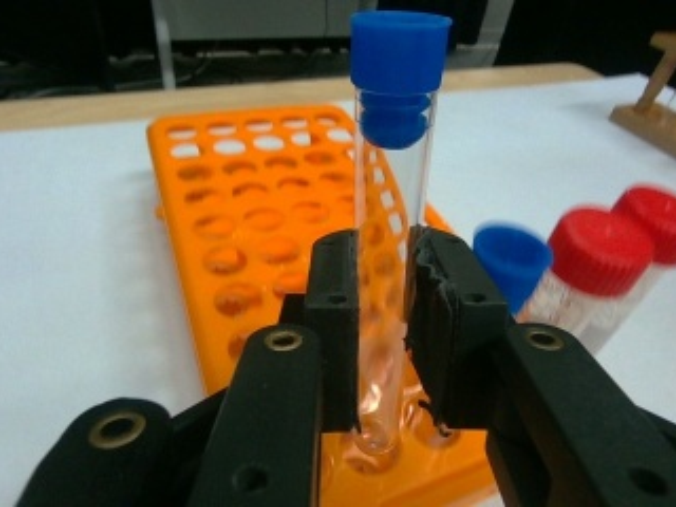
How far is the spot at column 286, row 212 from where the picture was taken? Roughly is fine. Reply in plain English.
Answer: Around 21cm.
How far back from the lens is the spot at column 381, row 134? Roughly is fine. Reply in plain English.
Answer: I'd say 7cm.
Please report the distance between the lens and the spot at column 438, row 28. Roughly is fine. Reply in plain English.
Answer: It's roughly 6cm from the lens.
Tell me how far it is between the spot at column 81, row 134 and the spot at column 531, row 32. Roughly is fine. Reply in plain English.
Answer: roughly 143cm
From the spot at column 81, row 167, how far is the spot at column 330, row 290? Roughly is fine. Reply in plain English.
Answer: They're about 29cm apart.
